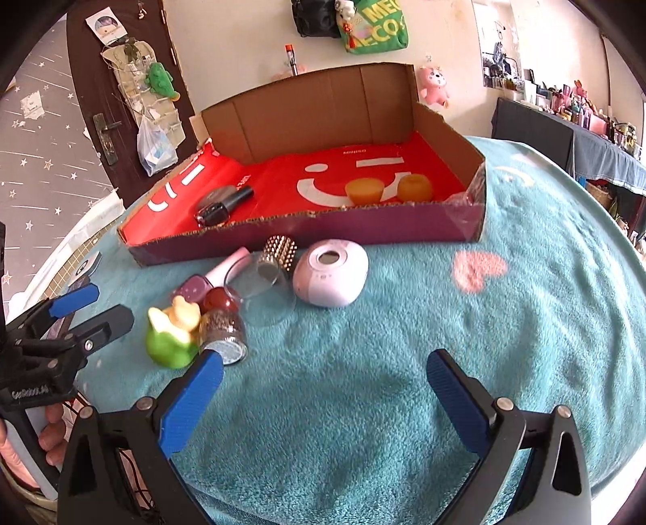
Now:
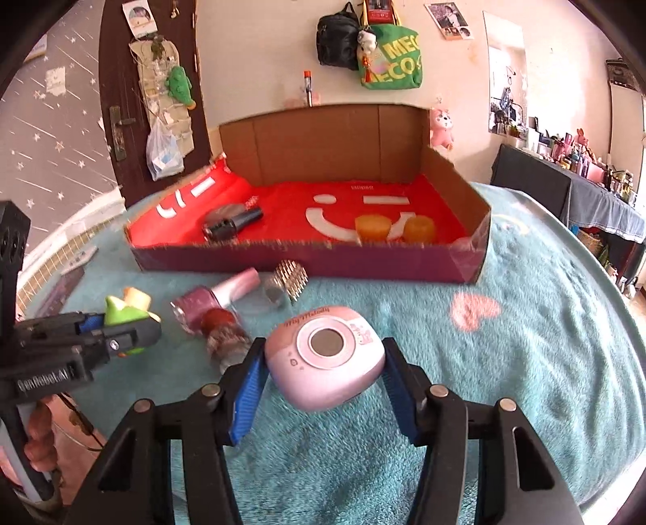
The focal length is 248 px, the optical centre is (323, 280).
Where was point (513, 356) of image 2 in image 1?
[523, 318]
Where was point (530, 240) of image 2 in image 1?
[535, 193]
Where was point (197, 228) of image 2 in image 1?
[190, 217]
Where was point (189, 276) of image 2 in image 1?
[185, 266]
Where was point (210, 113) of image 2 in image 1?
[196, 101]
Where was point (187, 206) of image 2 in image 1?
[178, 197]
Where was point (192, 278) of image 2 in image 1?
[189, 267]
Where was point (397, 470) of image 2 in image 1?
[397, 450]
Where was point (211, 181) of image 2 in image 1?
[200, 167]
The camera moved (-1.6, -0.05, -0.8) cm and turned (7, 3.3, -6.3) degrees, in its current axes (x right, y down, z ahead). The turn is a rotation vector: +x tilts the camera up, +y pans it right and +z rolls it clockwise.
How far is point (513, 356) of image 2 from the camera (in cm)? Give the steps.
Same point in image 1: (523, 318)
Lens distortion: too large to triangulate
Depth ≈ 12.6 cm
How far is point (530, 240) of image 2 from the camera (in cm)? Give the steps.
Same point in image 1: (535, 193)
Lens distortion: too large to triangulate
Depth ≈ 23.6 cm
